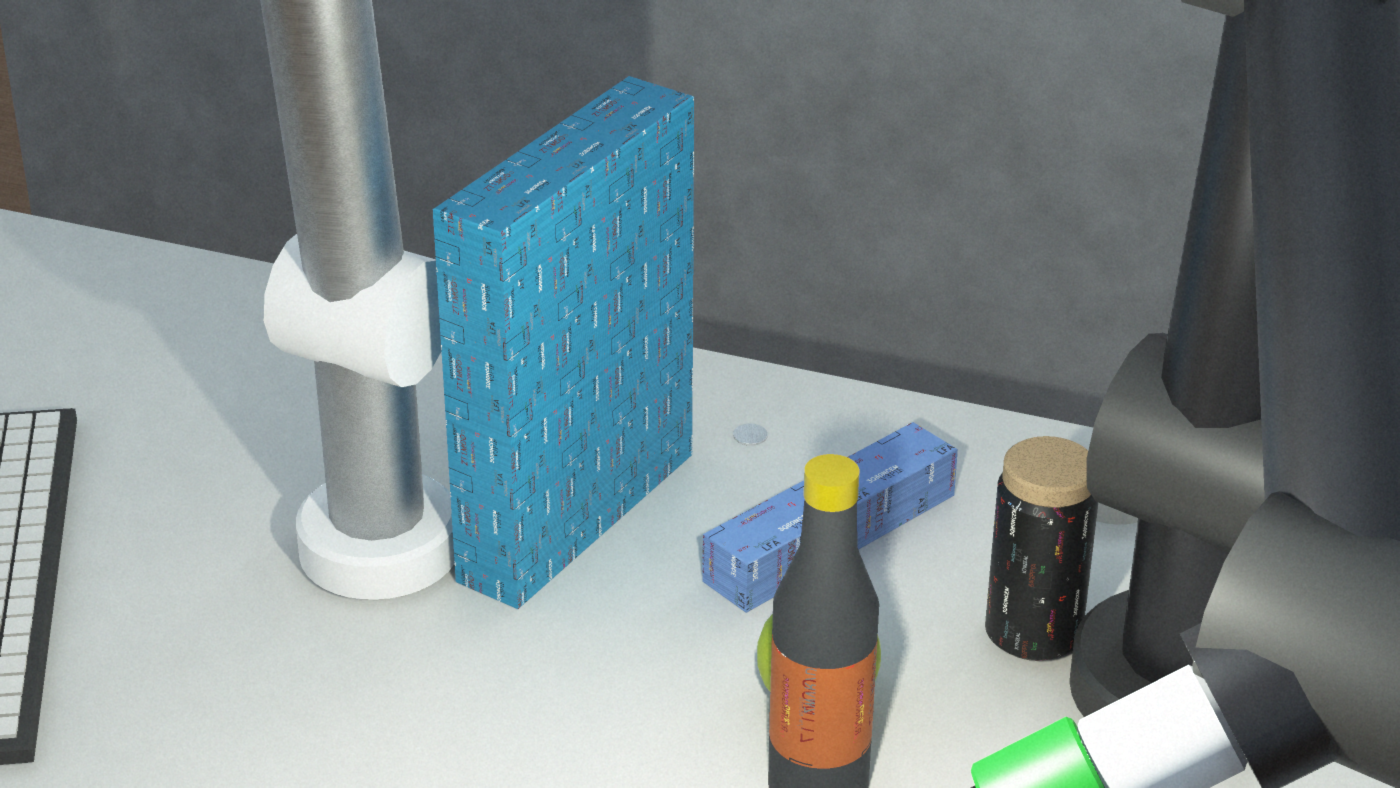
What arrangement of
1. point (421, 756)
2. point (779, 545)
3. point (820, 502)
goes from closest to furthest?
point (820, 502) → point (421, 756) → point (779, 545)

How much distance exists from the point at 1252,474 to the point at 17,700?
747 mm

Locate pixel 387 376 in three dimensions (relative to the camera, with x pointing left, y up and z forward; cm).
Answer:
(19.0, 1.1, 155.6)

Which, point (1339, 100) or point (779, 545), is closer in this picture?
point (1339, 100)

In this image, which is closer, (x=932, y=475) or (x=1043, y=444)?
(x=1043, y=444)

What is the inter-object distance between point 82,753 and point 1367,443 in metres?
0.799

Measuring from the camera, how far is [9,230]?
2040 mm

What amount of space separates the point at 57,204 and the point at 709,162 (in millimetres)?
704

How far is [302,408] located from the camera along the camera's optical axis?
6.028 feet

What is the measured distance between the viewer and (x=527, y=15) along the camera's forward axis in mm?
2217

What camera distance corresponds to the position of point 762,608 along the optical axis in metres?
1.654

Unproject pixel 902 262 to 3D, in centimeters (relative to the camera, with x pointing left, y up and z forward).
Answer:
(-17.6, 11.4, 222.4)

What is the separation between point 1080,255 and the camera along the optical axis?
2.159 m

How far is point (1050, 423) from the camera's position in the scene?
1827 mm

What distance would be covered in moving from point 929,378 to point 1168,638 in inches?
30.85

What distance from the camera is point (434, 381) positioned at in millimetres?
1867

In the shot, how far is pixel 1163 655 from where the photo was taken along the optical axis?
1525mm
